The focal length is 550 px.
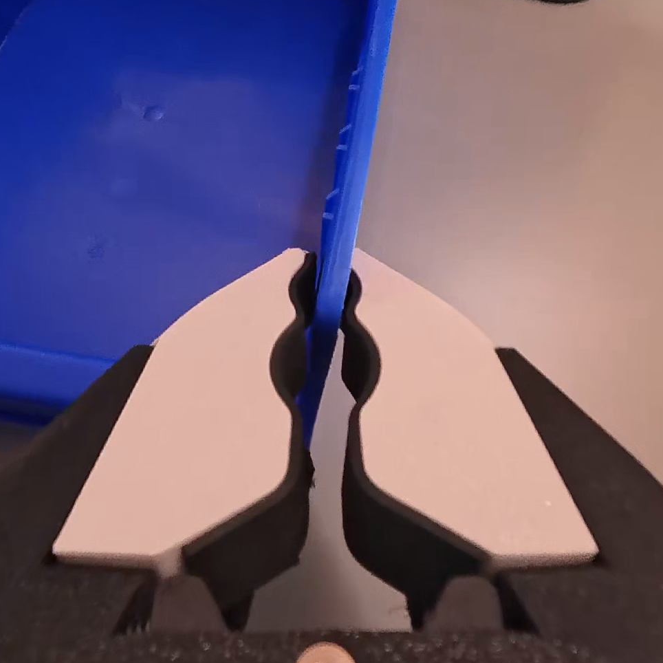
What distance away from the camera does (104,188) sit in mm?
233

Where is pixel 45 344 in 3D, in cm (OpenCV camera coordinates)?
(-10.6, 0.3, 20.5)

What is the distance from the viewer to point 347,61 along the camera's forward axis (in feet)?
0.868

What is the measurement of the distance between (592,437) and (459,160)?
0.628ft

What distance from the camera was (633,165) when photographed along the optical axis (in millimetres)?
245

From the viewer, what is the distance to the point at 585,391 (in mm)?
203

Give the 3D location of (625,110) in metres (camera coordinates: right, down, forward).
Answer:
(0.141, -0.108, 0.259)

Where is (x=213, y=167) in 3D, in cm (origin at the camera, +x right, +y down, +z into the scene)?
(-5.2, -7.4, 23.8)

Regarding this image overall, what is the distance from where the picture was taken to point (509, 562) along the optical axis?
0.215 ft

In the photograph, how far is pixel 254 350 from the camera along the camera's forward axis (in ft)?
0.311

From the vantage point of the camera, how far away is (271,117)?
250 millimetres

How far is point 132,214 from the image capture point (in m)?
0.228

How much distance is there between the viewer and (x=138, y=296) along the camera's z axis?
0.700ft
